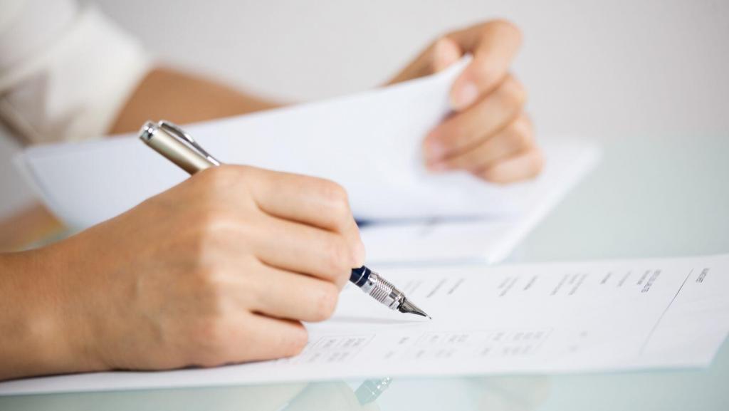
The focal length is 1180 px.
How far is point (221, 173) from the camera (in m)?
0.433
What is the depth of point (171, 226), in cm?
43.3
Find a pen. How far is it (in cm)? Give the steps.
Pixel: (203, 159)
Edges: (144, 125), (428, 318)
Size in the image = sqrt((428 - 144)^2 + (318 - 125)^2) = 343 px
Real size ≈ 13.0 cm
Depth = focal length * real size / size in the image = 1180 * 13.0 / 343 = 44.7 cm
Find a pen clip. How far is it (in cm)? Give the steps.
Pixel: (186, 139)
Edges: (159, 120), (219, 164)
Size in the image = sqrt((219 - 159)^2 + (164 - 120)^2) = 74 px
Real size ≈ 2.8 cm
Depth = focal length * real size / size in the image = 1180 * 2.8 / 74 = 44.6 cm
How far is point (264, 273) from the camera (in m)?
0.428
